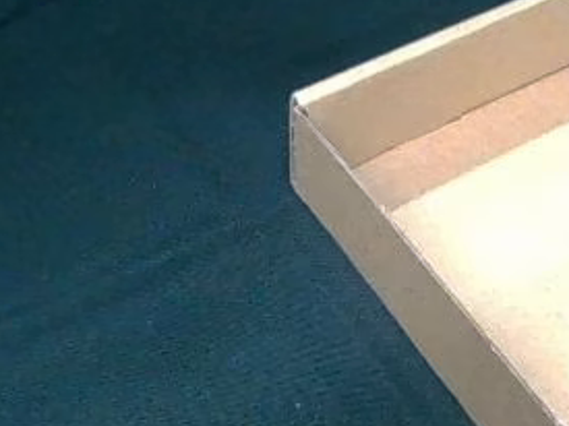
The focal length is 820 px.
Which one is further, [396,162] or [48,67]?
[48,67]

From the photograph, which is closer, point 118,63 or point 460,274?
point 460,274

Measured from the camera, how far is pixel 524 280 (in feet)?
0.815

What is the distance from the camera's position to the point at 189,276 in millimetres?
248

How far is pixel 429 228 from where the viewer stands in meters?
0.259

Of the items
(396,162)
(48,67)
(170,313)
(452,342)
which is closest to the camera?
(452,342)

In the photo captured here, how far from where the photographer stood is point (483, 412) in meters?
0.214

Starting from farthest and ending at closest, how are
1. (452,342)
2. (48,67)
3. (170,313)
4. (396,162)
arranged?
(48,67)
(396,162)
(170,313)
(452,342)

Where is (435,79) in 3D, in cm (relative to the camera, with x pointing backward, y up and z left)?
(-26.6, 4.3, -4.9)

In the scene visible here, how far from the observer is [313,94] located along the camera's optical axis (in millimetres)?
240

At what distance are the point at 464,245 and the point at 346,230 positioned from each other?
4.0 cm

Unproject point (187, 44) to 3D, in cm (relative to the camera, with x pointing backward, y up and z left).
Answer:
(-31.1, 6.4, 3.7)

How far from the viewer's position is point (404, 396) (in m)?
0.226

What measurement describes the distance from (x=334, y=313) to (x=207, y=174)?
0.217 ft

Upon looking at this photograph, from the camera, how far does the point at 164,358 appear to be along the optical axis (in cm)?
23.2

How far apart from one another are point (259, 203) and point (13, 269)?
8.0cm

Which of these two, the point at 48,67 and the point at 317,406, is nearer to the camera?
the point at 317,406

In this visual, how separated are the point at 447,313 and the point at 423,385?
0.031 m

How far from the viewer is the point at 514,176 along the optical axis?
273 millimetres

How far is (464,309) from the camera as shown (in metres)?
0.200

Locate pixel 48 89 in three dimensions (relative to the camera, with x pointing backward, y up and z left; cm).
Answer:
(-29.5, 4.4, 8.5)

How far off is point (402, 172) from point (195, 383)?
100mm

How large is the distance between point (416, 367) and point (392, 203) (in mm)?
58
